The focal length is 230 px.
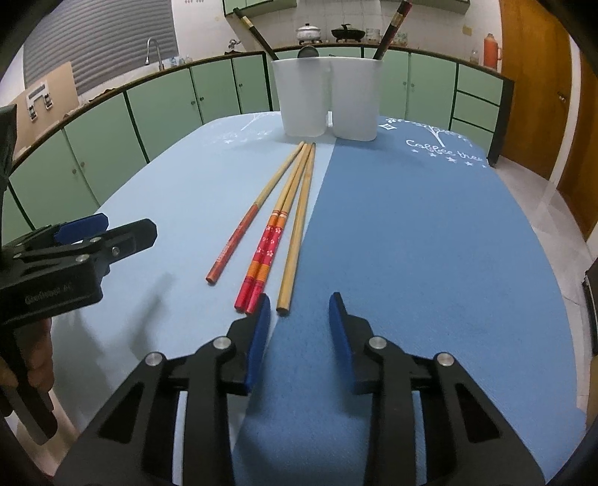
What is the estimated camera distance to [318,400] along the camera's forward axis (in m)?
0.09

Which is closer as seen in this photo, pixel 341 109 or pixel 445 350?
pixel 445 350

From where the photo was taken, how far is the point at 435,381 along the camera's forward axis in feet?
0.18

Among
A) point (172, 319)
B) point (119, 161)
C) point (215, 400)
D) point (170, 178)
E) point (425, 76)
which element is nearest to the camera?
point (215, 400)

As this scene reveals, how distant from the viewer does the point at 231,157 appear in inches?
11.21

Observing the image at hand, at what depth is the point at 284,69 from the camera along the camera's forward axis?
23.8 centimetres

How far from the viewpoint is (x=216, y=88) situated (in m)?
1.36

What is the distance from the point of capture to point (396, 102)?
4.683 ft

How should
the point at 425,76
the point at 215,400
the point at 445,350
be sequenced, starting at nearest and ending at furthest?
1. the point at 215,400
2. the point at 445,350
3. the point at 425,76

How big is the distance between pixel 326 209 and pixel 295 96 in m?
0.20

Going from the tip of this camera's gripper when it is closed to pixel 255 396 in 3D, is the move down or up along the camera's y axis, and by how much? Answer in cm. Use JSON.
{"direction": "down", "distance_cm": 3.9}

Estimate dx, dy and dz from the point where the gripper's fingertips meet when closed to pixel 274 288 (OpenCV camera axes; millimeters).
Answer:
(-17, -9, 10)

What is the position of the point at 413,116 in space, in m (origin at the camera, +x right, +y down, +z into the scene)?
(0.893, -1.005, 1.440)

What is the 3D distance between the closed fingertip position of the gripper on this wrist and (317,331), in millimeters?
18

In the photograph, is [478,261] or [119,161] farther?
[119,161]

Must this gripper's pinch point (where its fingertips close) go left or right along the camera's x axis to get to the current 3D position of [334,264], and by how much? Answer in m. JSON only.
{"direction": "right", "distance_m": 0.021}

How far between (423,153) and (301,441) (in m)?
0.33

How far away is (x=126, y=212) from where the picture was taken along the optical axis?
22.5cm

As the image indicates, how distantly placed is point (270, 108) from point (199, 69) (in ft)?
3.14

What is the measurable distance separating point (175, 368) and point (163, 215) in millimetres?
189

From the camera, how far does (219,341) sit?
74 mm

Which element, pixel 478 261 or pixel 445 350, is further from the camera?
pixel 478 261

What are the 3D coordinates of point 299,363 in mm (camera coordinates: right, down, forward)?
(0, 60, 106)

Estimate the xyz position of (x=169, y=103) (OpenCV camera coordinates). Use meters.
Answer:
(-0.851, -0.923, 1.110)

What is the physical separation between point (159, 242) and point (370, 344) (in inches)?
7.42

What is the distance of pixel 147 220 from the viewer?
0.12 metres

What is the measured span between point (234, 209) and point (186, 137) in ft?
1.09
